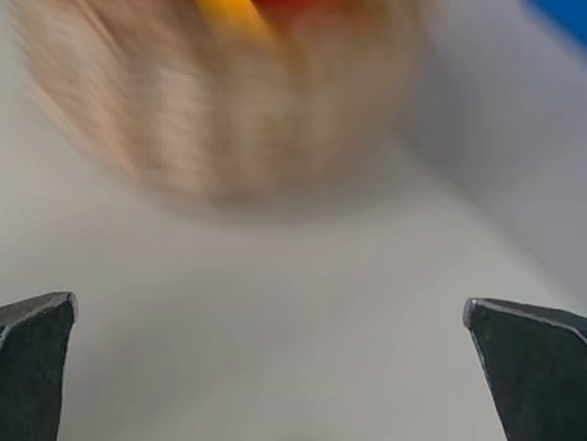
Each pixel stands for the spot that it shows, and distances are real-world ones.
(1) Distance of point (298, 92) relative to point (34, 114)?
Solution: 5.4 in.
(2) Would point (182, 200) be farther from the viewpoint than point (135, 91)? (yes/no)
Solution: Yes.
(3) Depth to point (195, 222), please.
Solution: 10.7 in.
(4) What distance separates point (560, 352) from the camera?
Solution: 3.2 in.
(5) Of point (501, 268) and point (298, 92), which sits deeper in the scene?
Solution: Point (501, 268).
